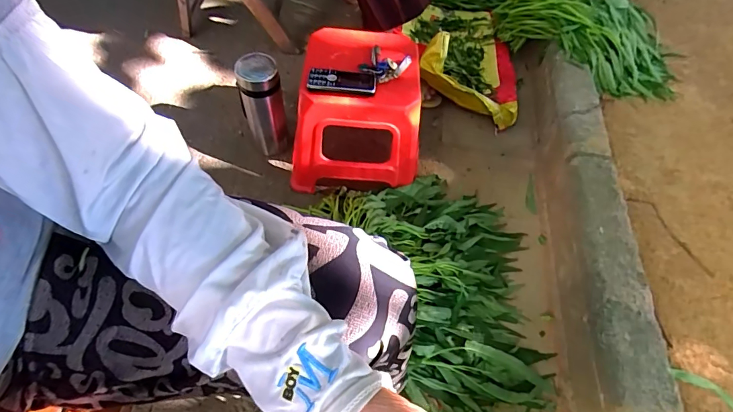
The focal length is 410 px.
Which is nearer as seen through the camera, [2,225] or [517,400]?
[2,225]

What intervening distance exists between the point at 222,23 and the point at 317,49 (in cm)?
61.8

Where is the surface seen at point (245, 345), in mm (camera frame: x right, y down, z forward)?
(-76, 87, 255)

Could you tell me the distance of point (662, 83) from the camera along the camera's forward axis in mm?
1083

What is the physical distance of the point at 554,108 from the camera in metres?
0.963

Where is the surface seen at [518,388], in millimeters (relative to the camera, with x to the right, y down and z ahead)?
(260, 312, 696)

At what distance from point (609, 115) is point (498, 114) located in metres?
0.273

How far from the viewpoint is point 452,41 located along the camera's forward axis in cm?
122.4

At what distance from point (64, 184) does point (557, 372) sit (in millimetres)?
769

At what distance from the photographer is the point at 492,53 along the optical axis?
118.9 centimetres

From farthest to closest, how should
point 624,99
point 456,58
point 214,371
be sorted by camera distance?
point 456,58, point 624,99, point 214,371

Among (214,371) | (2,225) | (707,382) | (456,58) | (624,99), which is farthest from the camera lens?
(456,58)

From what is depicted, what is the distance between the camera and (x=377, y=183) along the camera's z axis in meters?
0.861

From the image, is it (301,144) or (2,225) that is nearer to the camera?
(2,225)

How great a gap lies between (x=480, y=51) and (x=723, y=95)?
0.647 metres

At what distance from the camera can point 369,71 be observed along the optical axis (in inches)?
29.96

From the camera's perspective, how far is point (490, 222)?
0.887 m

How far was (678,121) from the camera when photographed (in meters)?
1.026

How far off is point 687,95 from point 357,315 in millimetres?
1206

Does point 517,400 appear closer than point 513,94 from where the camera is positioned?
Yes

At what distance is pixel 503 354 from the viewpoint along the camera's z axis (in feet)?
2.374

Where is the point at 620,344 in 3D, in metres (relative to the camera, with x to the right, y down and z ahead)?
(0.386, 0.211, 0.619)

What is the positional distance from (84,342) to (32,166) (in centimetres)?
15.5
